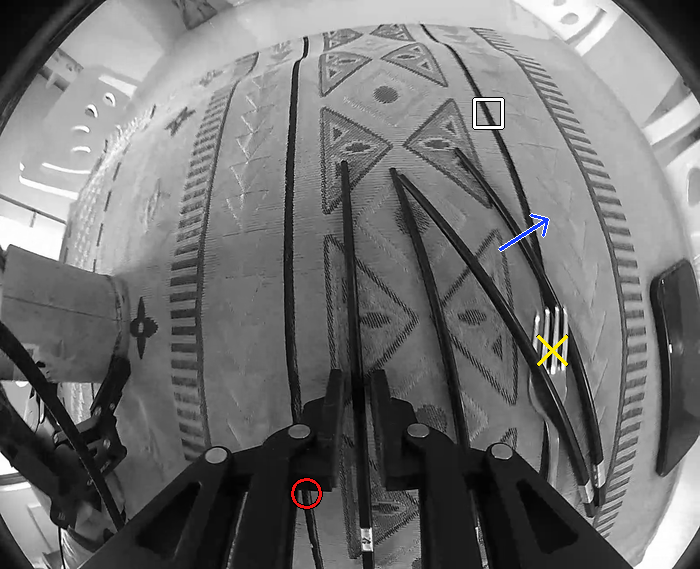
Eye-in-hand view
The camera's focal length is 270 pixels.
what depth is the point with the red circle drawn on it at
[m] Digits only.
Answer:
0.117
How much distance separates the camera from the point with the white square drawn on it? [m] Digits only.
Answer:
0.120
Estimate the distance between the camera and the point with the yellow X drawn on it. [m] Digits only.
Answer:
0.104
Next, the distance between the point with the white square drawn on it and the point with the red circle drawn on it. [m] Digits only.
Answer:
0.247
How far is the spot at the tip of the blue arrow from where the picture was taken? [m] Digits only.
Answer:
0.110
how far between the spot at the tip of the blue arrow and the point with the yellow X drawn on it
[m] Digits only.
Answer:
0.069
